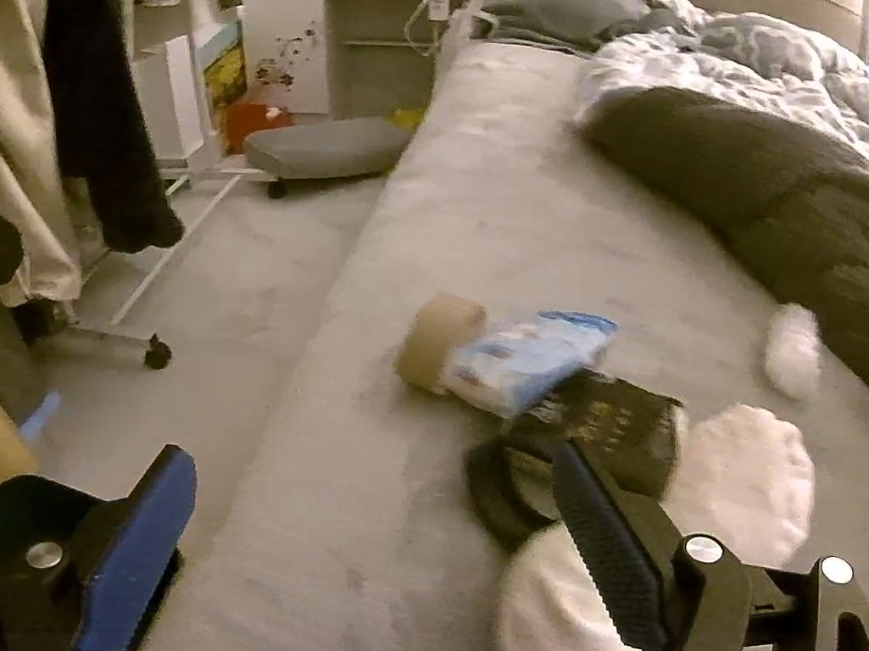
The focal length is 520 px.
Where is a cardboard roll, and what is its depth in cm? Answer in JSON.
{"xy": [442, 338], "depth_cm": 22.5}
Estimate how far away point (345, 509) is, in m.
0.20
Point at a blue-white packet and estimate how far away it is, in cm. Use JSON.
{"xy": [531, 359], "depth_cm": 21.1}
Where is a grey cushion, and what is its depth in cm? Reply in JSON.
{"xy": [328, 147], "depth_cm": 134.8}
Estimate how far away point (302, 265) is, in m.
1.10
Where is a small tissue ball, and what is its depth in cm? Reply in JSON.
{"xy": [794, 347], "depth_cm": 21.9}
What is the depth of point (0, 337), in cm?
67.5
